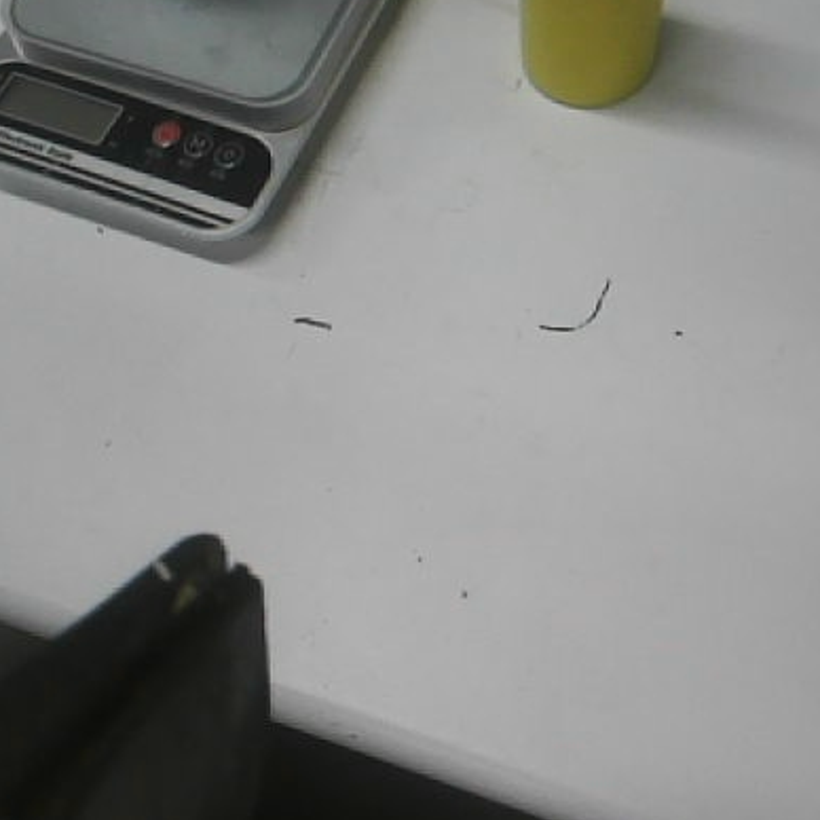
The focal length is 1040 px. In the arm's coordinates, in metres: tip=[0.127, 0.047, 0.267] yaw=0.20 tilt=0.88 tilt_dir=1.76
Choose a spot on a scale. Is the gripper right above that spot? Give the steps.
Scale: pixel (155, 104)
Spot straight below the gripper: (572, 813)
Gap right in the image ≈ -0.167 m
Gap up in the image ≈ 0.272 m
Image right, in the arm's axes = (cos(yaw), sin(yaw)) = (cos(0.20), sin(0.20)) = (0.980, 0.199)
Image up, in the arm's axes = (-sin(yaw), cos(yaw)) = (-0.199, 0.980)
Move = gap right × image right + gap up × image up = -0.167 × (0.980, 0.199) + 0.272 × (-0.199, 0.980) = (-0.218, 0.233) m
Goal = tip + move = (0.127, 0.047) + (-0.218, 0.233) = (-0.091, 0.280) m
Length of the move = √((-0.218)² + 0.233²) = 0.319 m
Lined up (within 0.02 m)? 0.319 ≥ 0.02, so no
